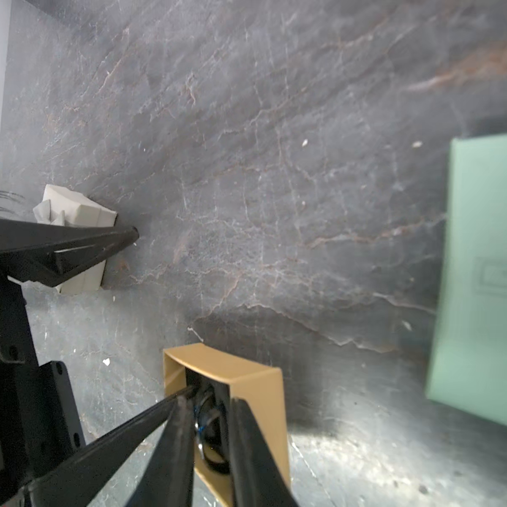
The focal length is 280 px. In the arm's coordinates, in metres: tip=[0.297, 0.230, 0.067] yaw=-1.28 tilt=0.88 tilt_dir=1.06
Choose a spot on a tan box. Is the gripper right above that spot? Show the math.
Tan box: at (254, 381)
Where the gripper would land: (291, 375)
Gap right in the picture ≈ 0.005 m (as if seen from straight overhead; perspective puts the point's pixel left of the landing spot)
Gap up in the picture ≈ 0.007 m (as if seen from straight overhead; perspective puts the point's pixel below the landing spot)
Picture right, in the arm's axes = (cos(yaw), sin(yaw)) = (cos(-1.28), sin(-1.28)) = (0.287, -0.958)
Picture up, in the arm's axes = (-sin(yaw), cos(yaw)) = (0.958, 0.287)
Move = gap right · picture right + gap up · picture up = 0.005 · (0.287, -0.958) + 0.007 · (0.958, 0.287) = (0.008, -0.003) m
Target = tip + move = (0.297, 0.230) + (0.008, -0.003) = (0.305, 0.227) m
Distance to move = √(0.008² + (-0.003)²) = 0.009 m
Lined up (within 0.02 m)? 0.009 < 0.02, so yes
